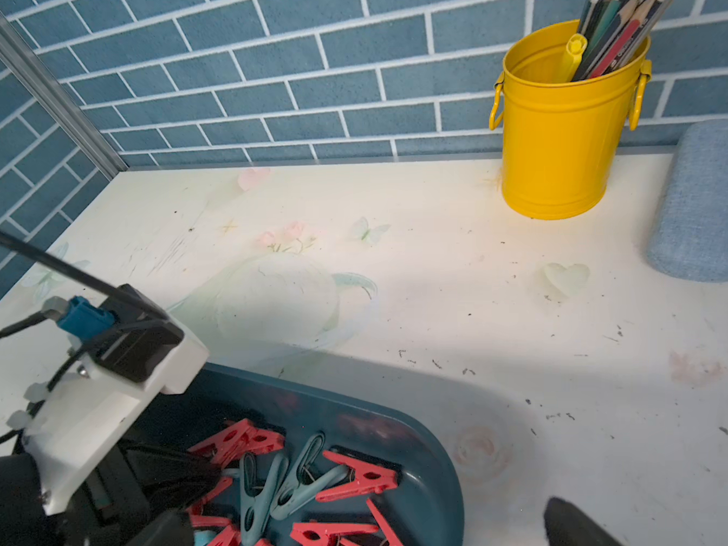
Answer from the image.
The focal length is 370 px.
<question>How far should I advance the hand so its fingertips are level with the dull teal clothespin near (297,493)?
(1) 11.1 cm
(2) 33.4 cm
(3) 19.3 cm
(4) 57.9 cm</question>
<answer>(1) 11.1 cm</answer>
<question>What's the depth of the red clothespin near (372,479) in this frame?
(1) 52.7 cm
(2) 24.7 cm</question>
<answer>(2) 24.7 cm</answer>
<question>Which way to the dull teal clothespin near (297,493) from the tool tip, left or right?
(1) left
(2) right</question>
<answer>(1) left</answer>
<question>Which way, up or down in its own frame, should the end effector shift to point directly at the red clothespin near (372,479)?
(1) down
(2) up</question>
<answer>(1) down</answer>
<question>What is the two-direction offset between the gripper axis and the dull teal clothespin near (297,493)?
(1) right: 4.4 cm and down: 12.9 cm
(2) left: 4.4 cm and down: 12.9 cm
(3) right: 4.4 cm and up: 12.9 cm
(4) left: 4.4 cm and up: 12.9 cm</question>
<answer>(2) left: 4.4 cm and down: 12.9 cm</answer>
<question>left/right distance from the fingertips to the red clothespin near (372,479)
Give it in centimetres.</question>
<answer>Right: 0.8 cm.</answer>
